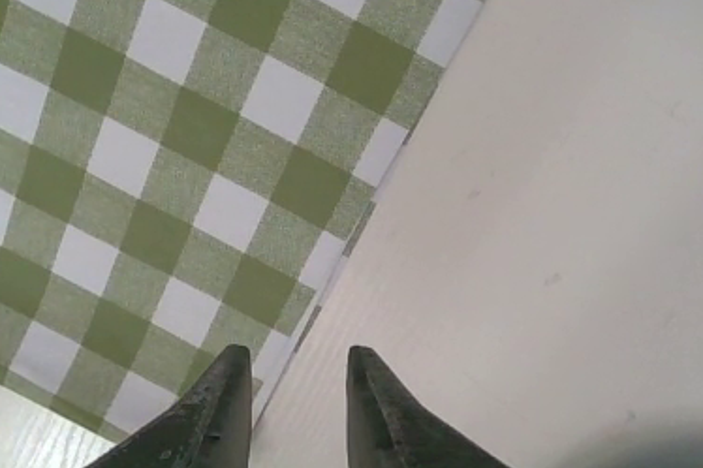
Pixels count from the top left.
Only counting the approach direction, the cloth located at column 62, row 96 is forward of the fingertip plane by 152 mm.
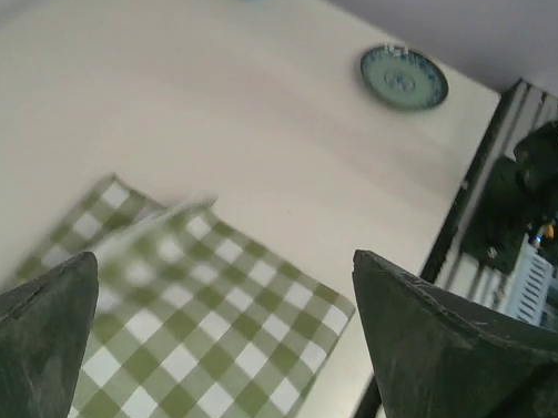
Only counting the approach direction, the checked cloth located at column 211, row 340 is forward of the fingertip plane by 103 mm.
